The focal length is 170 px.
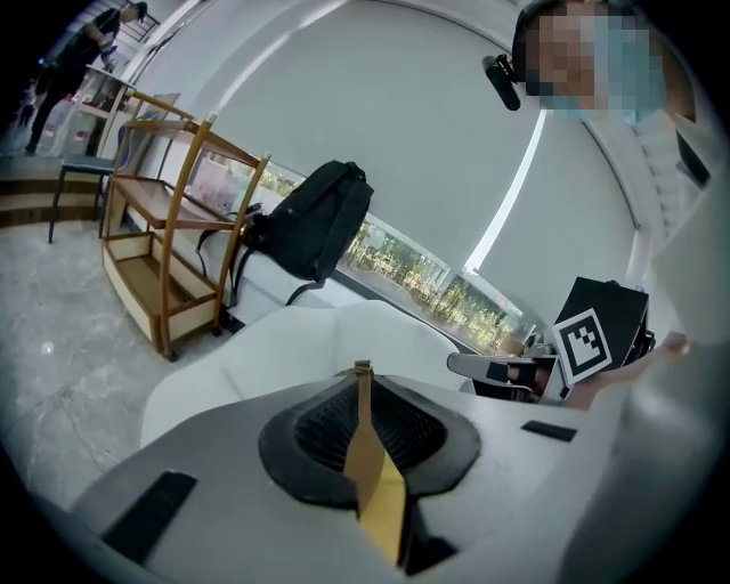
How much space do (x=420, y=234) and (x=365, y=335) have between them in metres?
0.534

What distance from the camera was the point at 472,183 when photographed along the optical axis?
0.647m

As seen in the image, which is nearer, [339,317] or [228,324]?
[339,317]

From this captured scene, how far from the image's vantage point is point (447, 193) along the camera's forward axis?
0.670 metres

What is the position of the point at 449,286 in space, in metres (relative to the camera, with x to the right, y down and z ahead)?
(0.470, -0.026, 0.923)

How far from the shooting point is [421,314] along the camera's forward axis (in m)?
0.972

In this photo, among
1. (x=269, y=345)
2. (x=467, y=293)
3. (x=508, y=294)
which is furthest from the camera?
(x=467, y=293)

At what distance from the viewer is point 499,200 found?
2.150ft

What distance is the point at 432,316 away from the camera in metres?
0.985

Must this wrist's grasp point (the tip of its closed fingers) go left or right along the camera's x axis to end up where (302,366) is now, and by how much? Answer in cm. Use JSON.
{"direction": "left", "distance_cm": 13.4}

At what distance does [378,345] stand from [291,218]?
20.42 inches

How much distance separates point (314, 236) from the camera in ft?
1.925

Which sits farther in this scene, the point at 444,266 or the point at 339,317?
the point at 444,266

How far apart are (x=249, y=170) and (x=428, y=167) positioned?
2.617 feet

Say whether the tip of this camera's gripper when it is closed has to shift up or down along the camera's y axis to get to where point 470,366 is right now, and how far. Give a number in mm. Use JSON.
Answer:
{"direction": "down", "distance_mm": 35}

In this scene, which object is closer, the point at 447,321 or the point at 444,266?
the point at 444,266

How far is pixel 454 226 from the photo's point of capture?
70.8cm

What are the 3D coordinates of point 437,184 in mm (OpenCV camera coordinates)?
(312, -479, 662)

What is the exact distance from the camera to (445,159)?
0.628 m

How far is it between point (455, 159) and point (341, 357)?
92.9 cm

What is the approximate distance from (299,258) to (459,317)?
933 millimetres

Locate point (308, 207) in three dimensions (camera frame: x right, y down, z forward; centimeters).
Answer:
(-21.7, -31.2, 57.8)

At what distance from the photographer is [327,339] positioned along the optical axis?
371 millimetres

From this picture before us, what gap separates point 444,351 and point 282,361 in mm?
443

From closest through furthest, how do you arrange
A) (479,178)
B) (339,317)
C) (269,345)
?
(269,345) < (339,317) < (479,178)

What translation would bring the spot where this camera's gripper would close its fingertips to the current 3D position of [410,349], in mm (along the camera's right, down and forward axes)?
(110, 108, 344)

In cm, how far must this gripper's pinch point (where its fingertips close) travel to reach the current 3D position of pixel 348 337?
30.8
